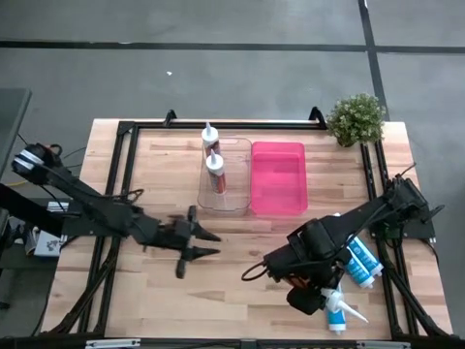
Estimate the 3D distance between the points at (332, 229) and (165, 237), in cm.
39.7
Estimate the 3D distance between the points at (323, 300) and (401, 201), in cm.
26.8
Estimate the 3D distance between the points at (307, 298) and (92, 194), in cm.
53.8
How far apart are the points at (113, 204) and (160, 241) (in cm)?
14.5
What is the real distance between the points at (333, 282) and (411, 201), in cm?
26.3
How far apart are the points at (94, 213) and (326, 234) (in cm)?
65.4
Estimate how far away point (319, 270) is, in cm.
64.7
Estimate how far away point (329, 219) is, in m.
0.585
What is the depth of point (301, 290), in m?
0.673
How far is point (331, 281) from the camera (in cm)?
73.2
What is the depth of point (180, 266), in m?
0.715
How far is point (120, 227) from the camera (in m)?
0.749
